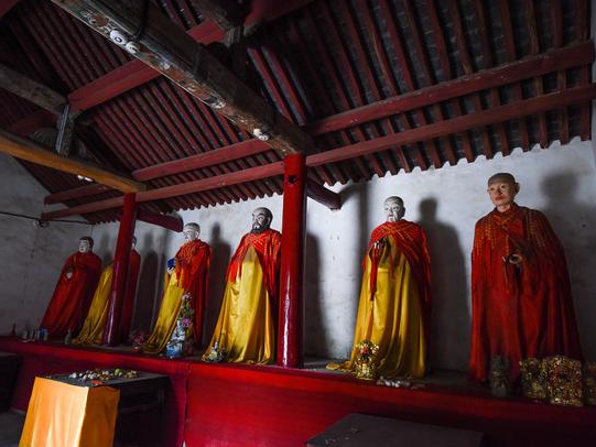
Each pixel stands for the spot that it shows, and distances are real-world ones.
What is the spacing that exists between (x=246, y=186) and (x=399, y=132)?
300cm

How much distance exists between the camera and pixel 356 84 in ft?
14.3

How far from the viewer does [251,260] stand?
500 cm

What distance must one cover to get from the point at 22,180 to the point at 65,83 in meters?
3.36

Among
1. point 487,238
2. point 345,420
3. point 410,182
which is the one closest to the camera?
point 345,420

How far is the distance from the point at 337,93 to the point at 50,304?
6.51m

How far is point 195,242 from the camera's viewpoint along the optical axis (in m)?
6.29

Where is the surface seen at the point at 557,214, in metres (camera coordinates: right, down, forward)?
(2.92, -0.11, 4.20)

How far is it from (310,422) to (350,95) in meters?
3.62

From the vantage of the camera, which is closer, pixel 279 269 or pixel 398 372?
pixel 398 372

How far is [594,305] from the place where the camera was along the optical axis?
3.84 meters

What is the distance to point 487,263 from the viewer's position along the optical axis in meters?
3.56

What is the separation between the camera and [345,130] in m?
4.87

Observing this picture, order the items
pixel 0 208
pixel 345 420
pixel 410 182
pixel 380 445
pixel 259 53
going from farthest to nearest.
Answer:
pixel 0 208, pixel 410 182, pixel 259 53, pixel 345 420, pixel 380 445

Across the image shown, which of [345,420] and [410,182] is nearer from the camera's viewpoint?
[345,420]

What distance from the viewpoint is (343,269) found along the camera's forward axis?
5483mm

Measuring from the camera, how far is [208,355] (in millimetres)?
4373

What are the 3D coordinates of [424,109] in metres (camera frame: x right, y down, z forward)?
(1.48, -1.33, 4.36)

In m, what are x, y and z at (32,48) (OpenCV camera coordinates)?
(-4.14, -2.72, 5.85)

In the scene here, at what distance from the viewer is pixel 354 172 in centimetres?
552

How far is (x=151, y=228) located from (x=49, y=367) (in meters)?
3.27

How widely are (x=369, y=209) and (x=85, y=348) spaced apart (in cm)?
459

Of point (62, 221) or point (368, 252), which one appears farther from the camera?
point (62, 221)
